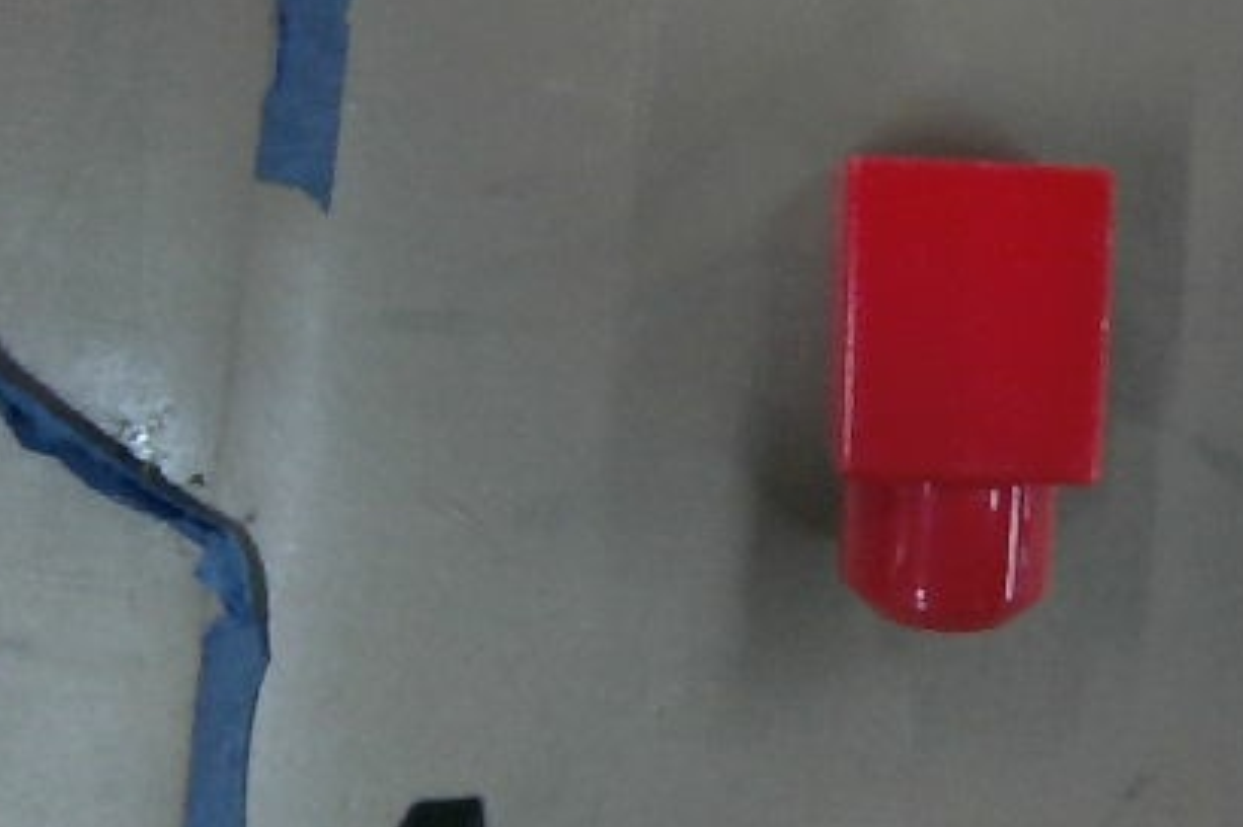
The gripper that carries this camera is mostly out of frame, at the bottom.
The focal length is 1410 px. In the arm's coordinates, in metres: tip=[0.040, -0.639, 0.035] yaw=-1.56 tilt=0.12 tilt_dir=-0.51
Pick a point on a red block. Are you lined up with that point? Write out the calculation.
Red block: pixel (970, 348)
Spot straight below the gripper: (874, 725)
Offset right in the image: about 0.009 m
Offset up in the image: about 0.054 m
Image right, in the arm's axes = (cos(yaw), sin(yaw)) = (cos(-1.56), sin(-1.56)) = (0.011, -1.000)
Image up, in the arm's axes = (-sin(yaw), cos(yaw)) = (1.000, 0.011)
Move = offset right * image right + offset up * image up = 0.009 * (0.011, -1.000) + 0.054 * (1.000, 0.011) = (0.054, -0.008) m
Target = tip + move = (0.040, -0.639) + (0.054, -0.008) = (0.094, -0.647) m
Length of the move = sqrt(0.054^2 + (-0.008)^2) = 0.055 m
Lined up (within 0.02 m)? 0.055 >= 0.02, so no
